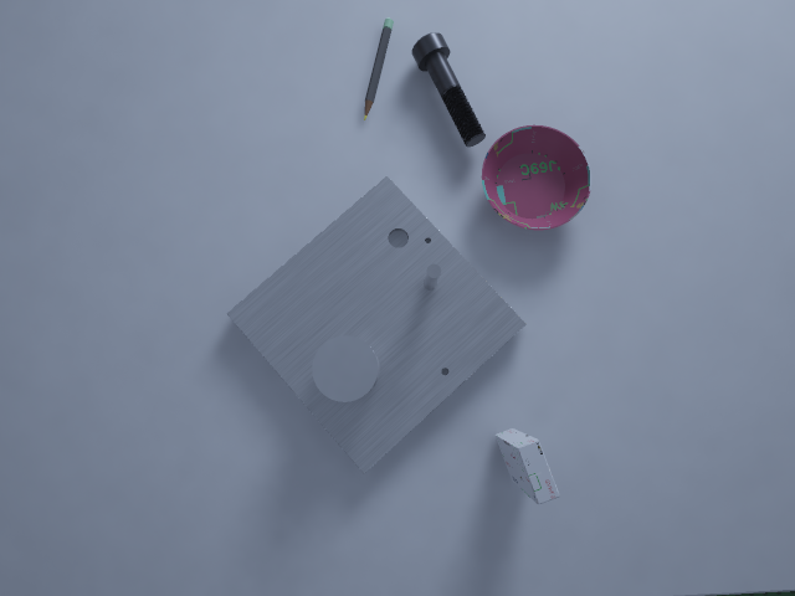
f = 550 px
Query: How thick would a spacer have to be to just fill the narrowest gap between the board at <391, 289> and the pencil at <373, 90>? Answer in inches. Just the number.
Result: 2.4
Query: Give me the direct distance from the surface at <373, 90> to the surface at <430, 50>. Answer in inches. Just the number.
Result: 2.4
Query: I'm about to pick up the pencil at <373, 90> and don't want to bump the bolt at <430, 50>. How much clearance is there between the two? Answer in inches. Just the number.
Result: 1.0
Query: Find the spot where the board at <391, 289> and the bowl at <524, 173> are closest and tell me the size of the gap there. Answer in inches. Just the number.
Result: 1.8
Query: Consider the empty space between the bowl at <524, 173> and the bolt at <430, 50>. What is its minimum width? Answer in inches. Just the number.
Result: 0.5
